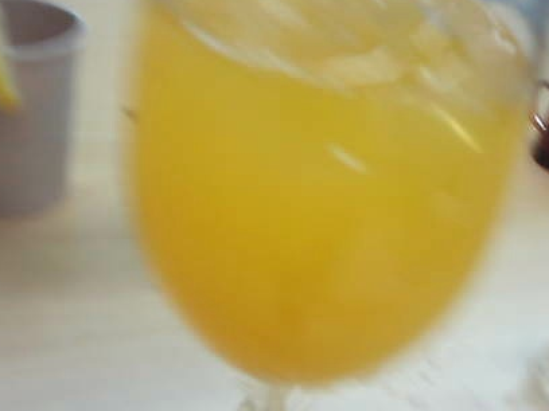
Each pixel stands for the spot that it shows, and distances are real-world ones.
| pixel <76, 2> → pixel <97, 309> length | 0.387 m |
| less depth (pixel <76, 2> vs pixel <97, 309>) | Pixel <97, 309> |
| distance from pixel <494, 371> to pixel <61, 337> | 0.201 m |
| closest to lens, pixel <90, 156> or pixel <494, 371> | Pixel <494, 371> |
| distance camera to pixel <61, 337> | 0.270 m |
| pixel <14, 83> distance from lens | 0.272 m |
